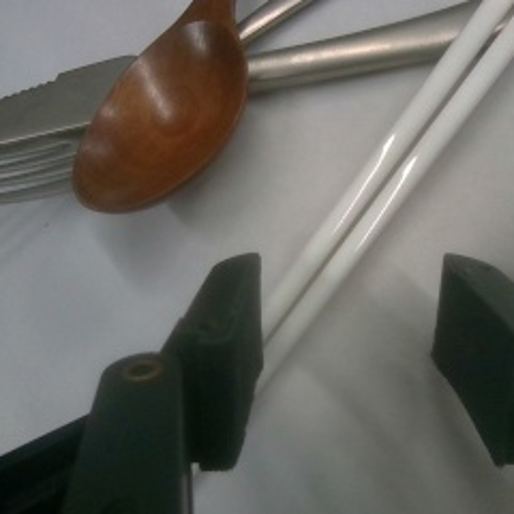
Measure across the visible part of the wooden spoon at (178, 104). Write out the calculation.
True size: about 5.4 cm
Edges: (90, 206), (239, 35)
Size in the image = sqrt((239 - 90)^2 + (206 - 35)^2) = 227 px
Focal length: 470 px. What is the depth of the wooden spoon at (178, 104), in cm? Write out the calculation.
Depth = focal length * true size / size in the image = 470 * 5.4 / 227 = 11.2 cm
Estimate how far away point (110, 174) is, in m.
0.11
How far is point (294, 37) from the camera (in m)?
0.15
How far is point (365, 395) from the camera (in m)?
0.11
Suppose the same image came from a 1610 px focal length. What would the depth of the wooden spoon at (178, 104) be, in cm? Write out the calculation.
Depth = focal length * true size / size in the image = 1610 * 5.4 / 227 = 38.3 cm
